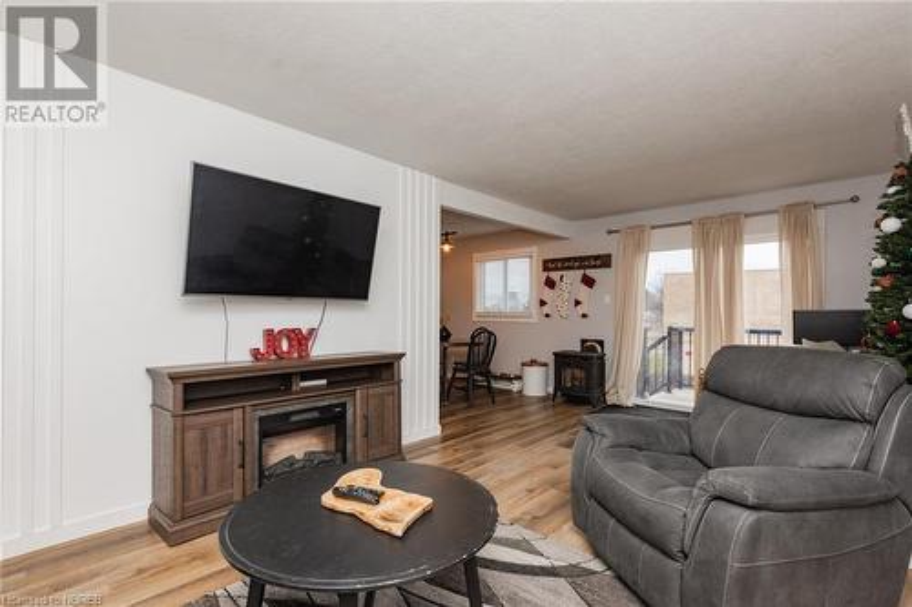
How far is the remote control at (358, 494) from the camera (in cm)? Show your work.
Opposite edges: (332, 488), (381, 499)
True size across the view ≈ 17.3 cm
Size in pixels = √((381 - 332)² + (499 - 488)²) = 50 px
Focal length ≈ 460 px
Depth = focal length × true size / size in pixels = 460 × 17.3 / 50 = 159.2 cm
